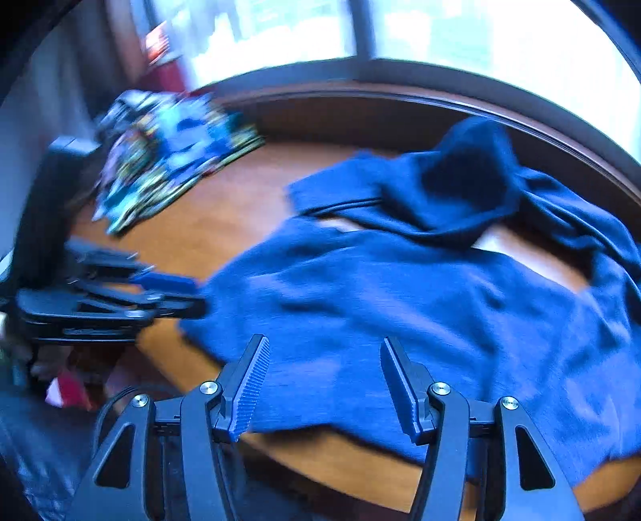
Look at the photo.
Looking at this photo, what's the depth of the point at (x=364, y=309)? Approx. 17.4 centimetres
Looking at this photo, what's the depth of the point at (x=168, y=333)? Approx. 19.1 centimetres
Looking at this photo, what's the depth of the point at (x=184, y=217)? Approx. 29.9 centimetres
Looking at this photo, what's the depth of the point at (x=170, y=122)? Approx. 33.9 centimetres
Looking at this photo, what's the depth of the point at (x=229, y=140)? Approx. 39.1 centimetres
Looking at this photo, what's the depth of the point at (x=422, y=78)? Approx. 30.3 centimetres
Camera distance of the point at (x=464, y=246)? Approx. 19.8 centimetres
